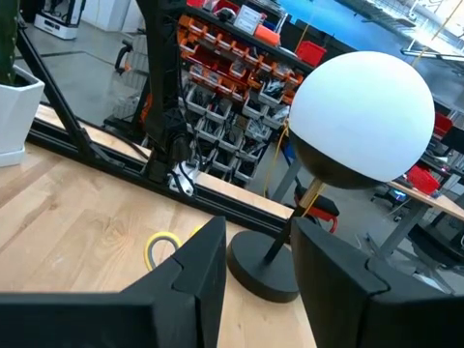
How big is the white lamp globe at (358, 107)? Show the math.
True size ≈ 17.9 cm
Endpoints: (344, 54), (379, 181)
Size in pixels = √((379 − 344)² + (181 − 54)²) = 132 px
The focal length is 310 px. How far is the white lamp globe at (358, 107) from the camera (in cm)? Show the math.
Depth = focal length × true size / size in pixels = 310 × 17.9 / 132 = 42.0 cm
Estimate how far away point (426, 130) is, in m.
0.399
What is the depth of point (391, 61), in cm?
40.8
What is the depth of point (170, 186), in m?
0.648
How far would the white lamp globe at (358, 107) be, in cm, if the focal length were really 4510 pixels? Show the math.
Depth = focal length × true size / size in pixels = 4510 × 17.9 / 132 = 611.6 cm
